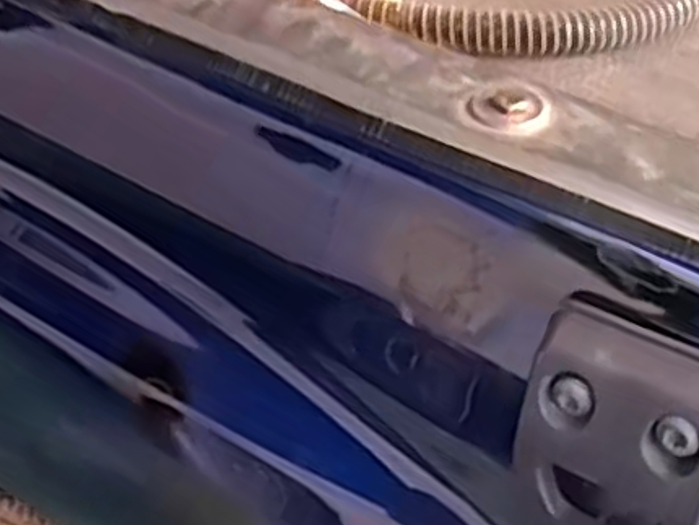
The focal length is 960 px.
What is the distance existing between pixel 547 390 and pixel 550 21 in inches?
36.98

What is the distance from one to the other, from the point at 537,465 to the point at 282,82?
0.188 m

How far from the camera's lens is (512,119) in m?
0.373

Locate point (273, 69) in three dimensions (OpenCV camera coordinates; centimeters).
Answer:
(-3.1, -8.1, 40.9)

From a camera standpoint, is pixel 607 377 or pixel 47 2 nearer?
pixel 607 377

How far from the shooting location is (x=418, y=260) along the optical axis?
0.396 meters

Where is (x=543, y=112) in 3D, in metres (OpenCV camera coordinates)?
(0.077, -0.059, 0.375)

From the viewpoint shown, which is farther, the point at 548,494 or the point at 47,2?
the point at 47,2

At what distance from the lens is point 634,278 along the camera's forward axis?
33.8 centimetres

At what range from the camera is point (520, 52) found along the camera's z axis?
1.214 m

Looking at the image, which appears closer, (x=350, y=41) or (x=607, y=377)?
(x=607, y=377)

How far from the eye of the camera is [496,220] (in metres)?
0.368

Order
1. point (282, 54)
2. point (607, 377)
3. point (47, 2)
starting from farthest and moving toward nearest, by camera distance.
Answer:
point (47, 2) → point (282, 54) → point (607, 377)

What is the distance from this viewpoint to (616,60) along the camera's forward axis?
1.217m

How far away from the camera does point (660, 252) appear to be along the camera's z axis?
329 millimetres

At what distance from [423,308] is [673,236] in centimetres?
11.4

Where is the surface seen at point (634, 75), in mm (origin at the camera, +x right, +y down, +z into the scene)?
(360, -236, 1185)

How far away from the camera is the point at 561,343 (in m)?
0.338

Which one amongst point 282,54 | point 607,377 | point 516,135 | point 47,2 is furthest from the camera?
point 47,2

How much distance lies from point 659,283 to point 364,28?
183 mm

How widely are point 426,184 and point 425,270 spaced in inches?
1.43

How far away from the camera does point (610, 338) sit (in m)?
0.335
